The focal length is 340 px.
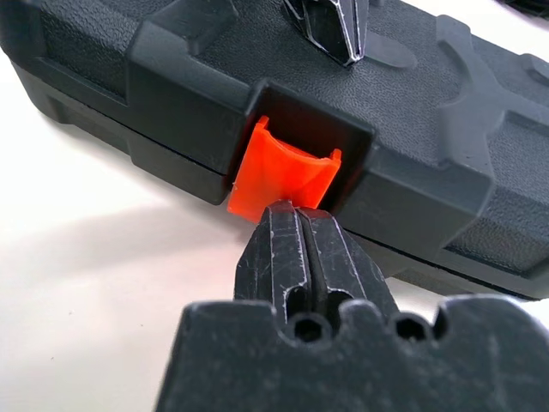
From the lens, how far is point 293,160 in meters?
0.09

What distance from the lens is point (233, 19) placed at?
11.2 cm

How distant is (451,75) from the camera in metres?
0.14

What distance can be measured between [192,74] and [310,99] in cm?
3.3

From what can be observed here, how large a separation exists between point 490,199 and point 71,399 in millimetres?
134

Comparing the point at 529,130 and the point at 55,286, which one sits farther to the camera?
the point at 529,130

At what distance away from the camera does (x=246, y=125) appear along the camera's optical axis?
9.6cm

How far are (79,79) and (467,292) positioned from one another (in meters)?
0.16

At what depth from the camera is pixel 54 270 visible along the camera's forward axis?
0.11m

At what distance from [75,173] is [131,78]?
2.19 inches

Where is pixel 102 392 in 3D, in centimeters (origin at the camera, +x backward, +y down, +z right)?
(-9.7, 5.6, -4.9)

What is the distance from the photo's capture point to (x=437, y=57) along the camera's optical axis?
0.473 feet

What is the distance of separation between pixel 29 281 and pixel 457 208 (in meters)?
0.13

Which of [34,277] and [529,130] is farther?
[529,130]

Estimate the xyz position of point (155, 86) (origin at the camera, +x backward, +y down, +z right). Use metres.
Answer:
(-0.097, -0.033, -0.033)

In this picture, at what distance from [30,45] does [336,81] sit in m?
0.10

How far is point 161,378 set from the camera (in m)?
0.10

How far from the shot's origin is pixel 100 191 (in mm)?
131

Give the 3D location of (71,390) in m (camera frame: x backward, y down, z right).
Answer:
(-0.095, 0.054, -0.057)

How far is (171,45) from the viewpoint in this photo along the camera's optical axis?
3.71 inches
